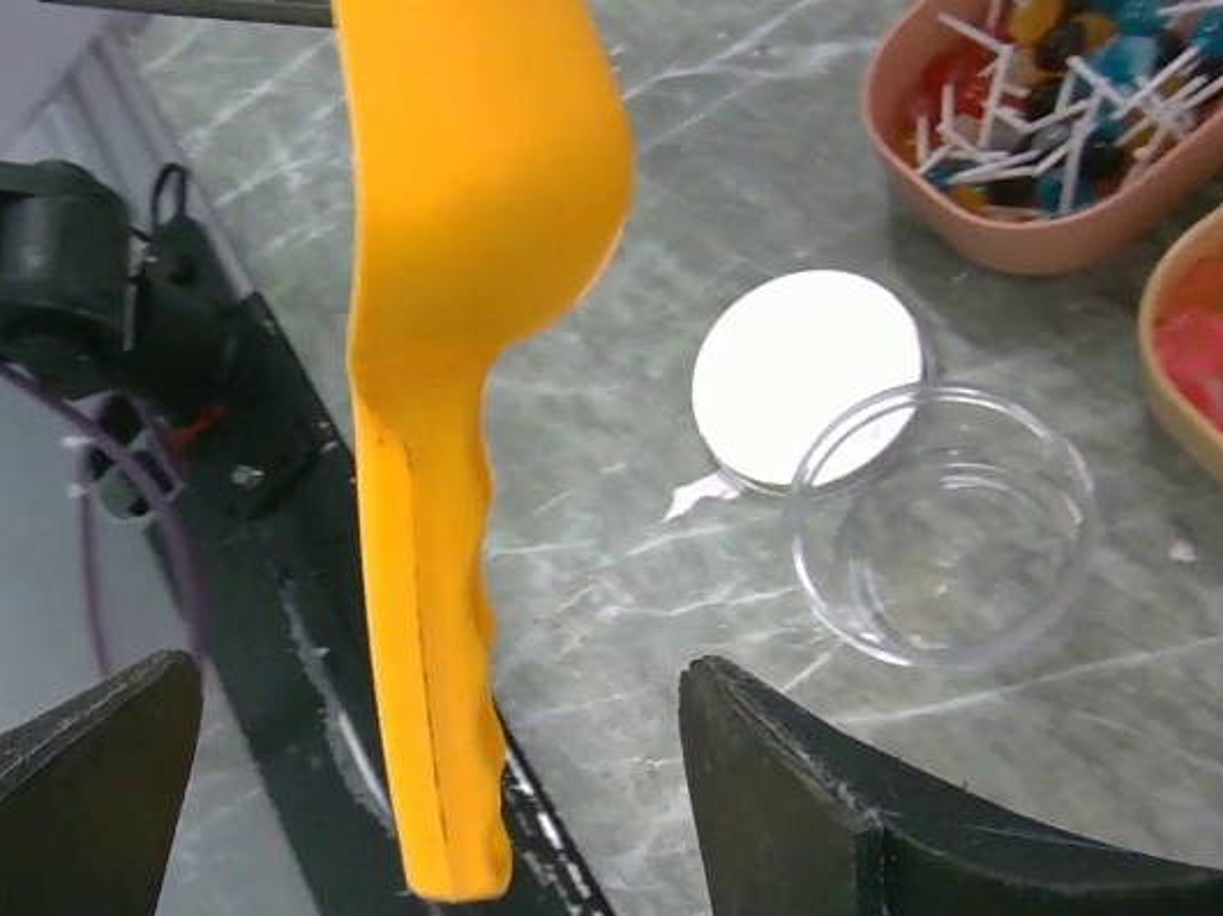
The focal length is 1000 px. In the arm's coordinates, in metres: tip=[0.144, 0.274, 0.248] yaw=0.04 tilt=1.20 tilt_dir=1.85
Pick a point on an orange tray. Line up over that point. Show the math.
Orange tray: pixel (1039, 248)
Going straight down, the gripper lands at: (821, 755)
Gap right in the image ≈ 0.088 m
Gap up in the image ≈ 0.152 m
Image right, in the arm's axes = (cos(yaw), sin(yaw)) = (cos(0.04), sin(0.04)) = (0.999, 0.040)
Image up, in the arm's axes = (-sin(yaw), cos(yaw)) = (-0.040, 0.999)
Move = gap right × image right + gap up × image up = 0.088 × (0.999, 0.040) + 0.152 × (-0.040, 0.999) = (0.082, 0.155) m
New position = tip + move = (0.144, 0.274) + (0.082, 0.155) = (0.226, 0.429) m
Length of the move = √(0.082² + 0.155²) = 0.175 m
Already lined up (within 0.02 m)? 0.175 ≥ 0.02, so no
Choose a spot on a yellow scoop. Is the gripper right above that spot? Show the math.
Yellow scoop: pixel (490, 125)
Going straight down, the gripper lands at: (821, 755)
Gap right in the image ≈ 0.020 m, ignoring height (the point only appears left of the landing spot because of the viewpoint)
Gap up in the image ≈ 0.075 m
Image right, in the arm's axes = (cos(yaw), sin(yaw)) = (cos(0.04), sin(0.04)) = (0.999, 0.040)
Image up, in the arm's axes = (-sin(yaw), cos(yaw)) = (-0.040, 0.999)
Move = gap right × image right + gap up × image up = 0.020 × (0.999, 0.040) + 0.075 × (-0.040, 0.999) = (0.017, 0.076) m
New position = tip + move = (0.144, 0.274) + (0.017, 0.076) = (0.161, 0.350) m
Length of the move = √(0.017² + 0.076²) = 0.078 m
Lined up (within 0.02 m)? 0.078 ≥ 0.02, so no
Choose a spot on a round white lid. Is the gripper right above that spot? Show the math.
Round white lid: pixel (808, 347)
Going straight down, the gripper lands at: (821, 755)
Gap right in the image ≈ 0.011 m
Gap up in the image ≈ 0.146 m
Image right, in the arm's axes = (cos(yaw), sin(yaw)) = (cos(0.04), sin(0.04)) = (0.999, 0.040)
Image up, in the arm's axes = (-sin(yaw), cos(yaw)) = (-0.040, 0.999)
Move = gap right × image right + gap up × image up = 0.011 × (0.999, 0.040) + 0.146 × (-0.040, 0.999) = (0.005, 0.146) m
New position = tip + move = (0.144, 0.274) + (0.005, 0.146) = (0.149, 0.420) m
Length of the move = √(0.005² + 0.146²) = 0.146 m
Lined up (within 0.02 m)? 0.146 ≥ 0.02, so no
